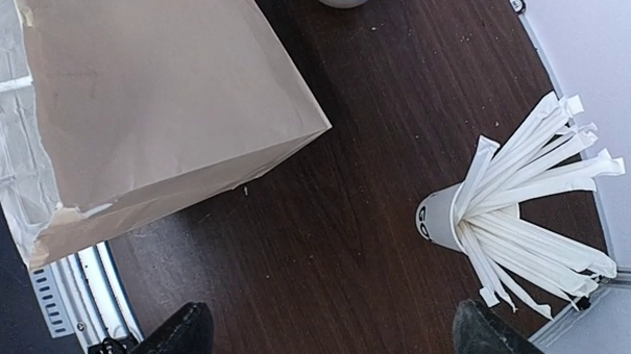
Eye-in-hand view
> Determine the lateral and vertical displacement of the end effector required to align it with the brown paper bag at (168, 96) in the gripper frame.
left: 4 inches, up: 1 inch
> how far away is the brown paper bag from the camera in this shot
8 inches
